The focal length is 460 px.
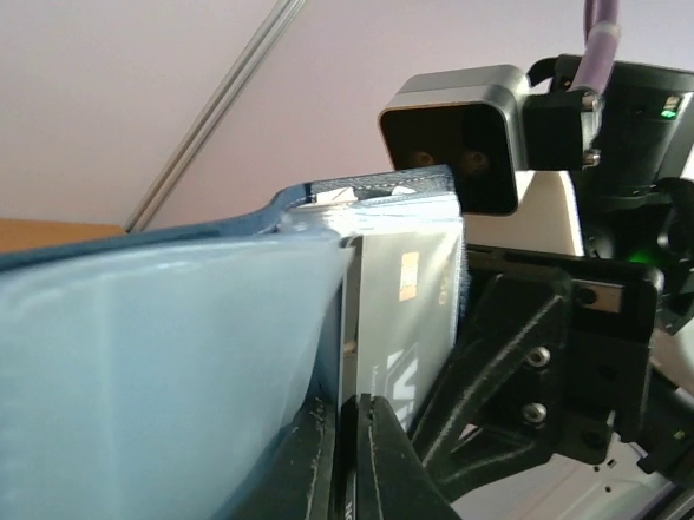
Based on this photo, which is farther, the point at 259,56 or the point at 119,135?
the point at 259,56

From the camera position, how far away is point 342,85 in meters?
0.822

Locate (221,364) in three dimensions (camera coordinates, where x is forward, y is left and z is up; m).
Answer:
(0.071, 0.019, -0.016)

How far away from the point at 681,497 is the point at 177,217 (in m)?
0.968

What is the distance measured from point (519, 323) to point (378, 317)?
5.3 centimetres

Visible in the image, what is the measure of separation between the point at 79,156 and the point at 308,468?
0.790 metres

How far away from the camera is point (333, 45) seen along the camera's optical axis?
0.824 meters

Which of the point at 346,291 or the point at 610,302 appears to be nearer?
the point at 346,291

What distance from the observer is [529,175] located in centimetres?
14.5

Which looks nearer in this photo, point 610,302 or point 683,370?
point 610,302

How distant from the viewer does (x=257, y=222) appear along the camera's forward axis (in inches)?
3.28

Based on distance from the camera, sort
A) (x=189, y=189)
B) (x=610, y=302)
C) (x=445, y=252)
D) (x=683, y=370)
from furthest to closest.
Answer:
(x=189, y=189) > (x=683, y=370) > (x=610, y=302) > (x=445, y=252)

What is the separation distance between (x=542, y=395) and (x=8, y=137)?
2.325 feet

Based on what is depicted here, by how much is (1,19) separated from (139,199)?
42.2 centimetres

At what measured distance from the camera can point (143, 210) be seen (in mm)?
908

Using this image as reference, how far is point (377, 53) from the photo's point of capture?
80.5 cm

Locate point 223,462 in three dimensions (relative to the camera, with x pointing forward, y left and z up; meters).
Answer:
(0.072, 0.019, -0.032)

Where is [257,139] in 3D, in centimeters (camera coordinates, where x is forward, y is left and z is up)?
(86.4, 16.7, 22.6)

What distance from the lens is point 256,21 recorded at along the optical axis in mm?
815

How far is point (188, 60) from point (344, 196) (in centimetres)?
77.5

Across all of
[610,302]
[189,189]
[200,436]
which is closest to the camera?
[200,436]

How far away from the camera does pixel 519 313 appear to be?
0.442 ft

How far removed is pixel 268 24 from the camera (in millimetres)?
832
